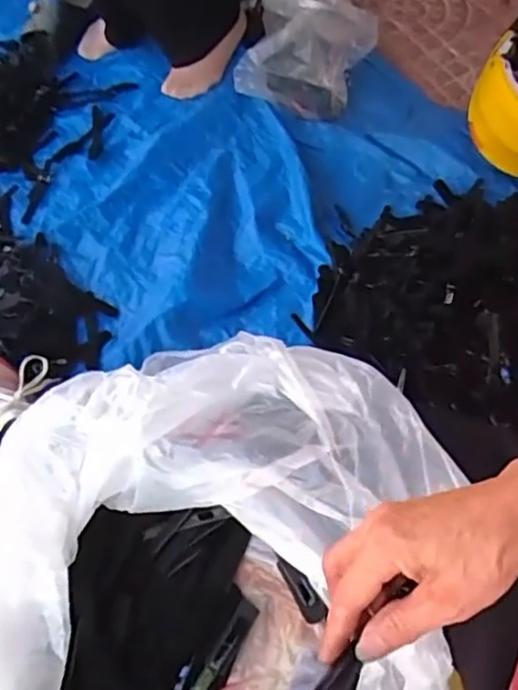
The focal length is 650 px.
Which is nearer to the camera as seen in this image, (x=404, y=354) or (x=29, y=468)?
(x=29, y=468)

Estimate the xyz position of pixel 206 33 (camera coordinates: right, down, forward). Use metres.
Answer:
(-0.091, -0.558, 1.174)

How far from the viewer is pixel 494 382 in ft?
2.428

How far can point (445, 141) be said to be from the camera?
1.078 m

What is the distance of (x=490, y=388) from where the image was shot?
73.8 centimetres

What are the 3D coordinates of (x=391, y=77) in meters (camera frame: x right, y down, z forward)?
(0.245, -0.492, 1.181)

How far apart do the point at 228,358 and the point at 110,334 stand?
48.8 cm

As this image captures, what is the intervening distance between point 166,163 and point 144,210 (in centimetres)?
10.4

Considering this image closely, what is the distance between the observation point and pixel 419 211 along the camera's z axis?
1.022 m

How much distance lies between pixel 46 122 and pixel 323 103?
0.482m

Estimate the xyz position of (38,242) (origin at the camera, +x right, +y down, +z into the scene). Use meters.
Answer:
(-0.339, -0.159, 1.036)

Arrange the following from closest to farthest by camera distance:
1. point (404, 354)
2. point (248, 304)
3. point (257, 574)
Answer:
point (257, 574) < point (404, 354) < point (248, 304)

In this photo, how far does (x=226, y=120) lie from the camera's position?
1.142 meters

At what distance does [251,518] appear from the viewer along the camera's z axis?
478mm

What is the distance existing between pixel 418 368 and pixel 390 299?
109mm

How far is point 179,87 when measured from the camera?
1.179m

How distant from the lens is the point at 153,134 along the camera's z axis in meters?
1.125

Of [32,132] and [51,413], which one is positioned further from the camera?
[32,132]

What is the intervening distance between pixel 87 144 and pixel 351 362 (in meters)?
0.803

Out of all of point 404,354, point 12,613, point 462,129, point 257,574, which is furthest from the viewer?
point 462,129

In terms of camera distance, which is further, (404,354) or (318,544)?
(404,354)

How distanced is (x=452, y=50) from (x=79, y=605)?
117.6 cm

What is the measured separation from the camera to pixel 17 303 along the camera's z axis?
96.0cm
